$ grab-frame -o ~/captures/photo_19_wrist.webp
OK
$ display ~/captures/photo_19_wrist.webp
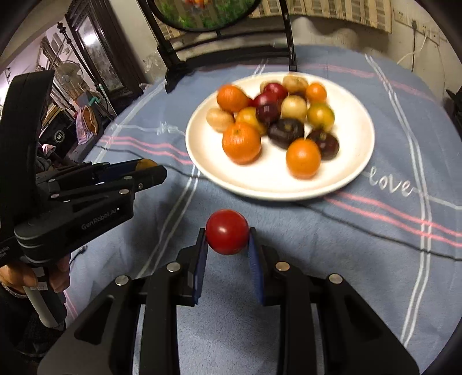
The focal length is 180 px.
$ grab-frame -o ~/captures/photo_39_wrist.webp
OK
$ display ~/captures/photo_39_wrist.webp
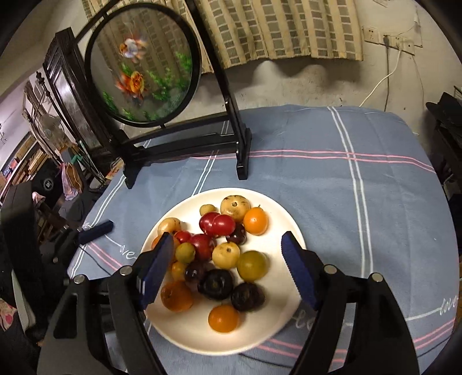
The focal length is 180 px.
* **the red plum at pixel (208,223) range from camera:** 10.1 inches
